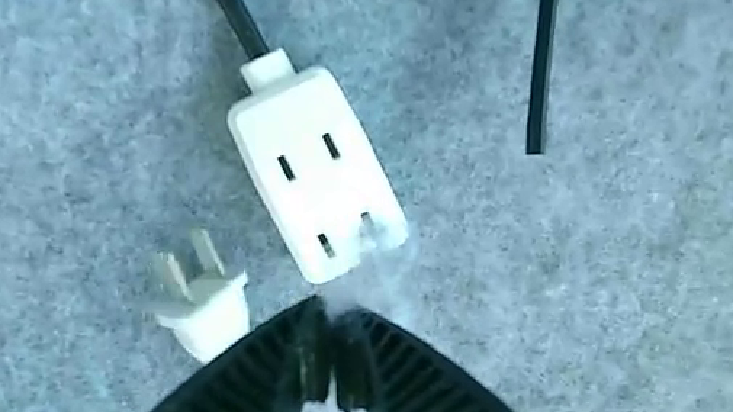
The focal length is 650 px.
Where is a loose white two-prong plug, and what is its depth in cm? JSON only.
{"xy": [199, 302], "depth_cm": 17.2}
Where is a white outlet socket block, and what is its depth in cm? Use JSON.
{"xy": [315, 177], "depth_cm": 15.9}
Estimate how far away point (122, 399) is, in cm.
18.0
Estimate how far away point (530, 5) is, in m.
0.176
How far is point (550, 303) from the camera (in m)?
0.203
